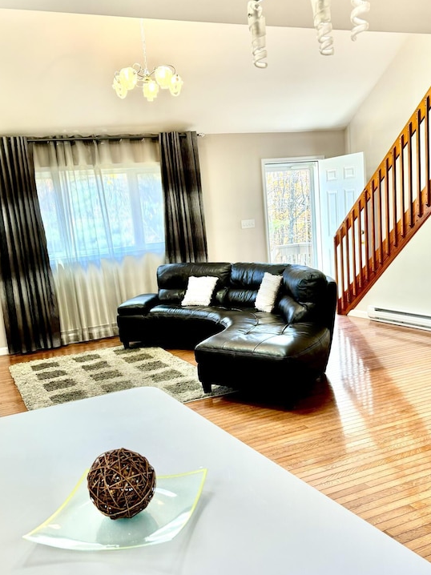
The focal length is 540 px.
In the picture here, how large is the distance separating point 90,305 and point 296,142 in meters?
3.71

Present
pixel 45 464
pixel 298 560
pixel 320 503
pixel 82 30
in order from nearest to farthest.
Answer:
pixel 298 560 < pixel 320 503 < pixel 45 464 < pixel 82 30

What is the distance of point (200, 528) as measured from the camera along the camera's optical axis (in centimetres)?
108

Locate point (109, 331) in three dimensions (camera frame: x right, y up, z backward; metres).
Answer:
(-1.33, -0.56, -6.83)

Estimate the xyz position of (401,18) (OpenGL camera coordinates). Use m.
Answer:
(1.02, 1.48, -2.96)

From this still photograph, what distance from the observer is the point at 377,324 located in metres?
6.11

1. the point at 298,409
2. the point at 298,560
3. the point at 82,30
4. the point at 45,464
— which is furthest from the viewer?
the point at 82,30

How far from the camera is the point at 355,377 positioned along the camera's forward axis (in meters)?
4.38

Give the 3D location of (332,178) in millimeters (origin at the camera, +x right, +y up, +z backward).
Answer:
(1596, 1496, -7373)

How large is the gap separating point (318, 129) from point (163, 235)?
9.26 ft

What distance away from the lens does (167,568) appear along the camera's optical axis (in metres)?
0.96

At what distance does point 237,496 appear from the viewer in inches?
46.2

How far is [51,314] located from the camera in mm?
6383

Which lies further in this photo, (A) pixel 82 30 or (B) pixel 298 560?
(A) pixel 82 30

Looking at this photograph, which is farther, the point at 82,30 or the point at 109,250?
the point at 109,250

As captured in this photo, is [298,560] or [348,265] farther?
[348,265]

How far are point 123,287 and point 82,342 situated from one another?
2.80 ft

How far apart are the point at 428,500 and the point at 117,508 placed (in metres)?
1.93

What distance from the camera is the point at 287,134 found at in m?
7.71

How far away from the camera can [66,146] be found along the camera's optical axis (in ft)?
20.9

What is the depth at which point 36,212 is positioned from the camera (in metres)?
6.19

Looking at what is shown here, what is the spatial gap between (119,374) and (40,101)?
3.00m

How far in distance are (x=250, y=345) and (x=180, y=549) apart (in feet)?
9.89
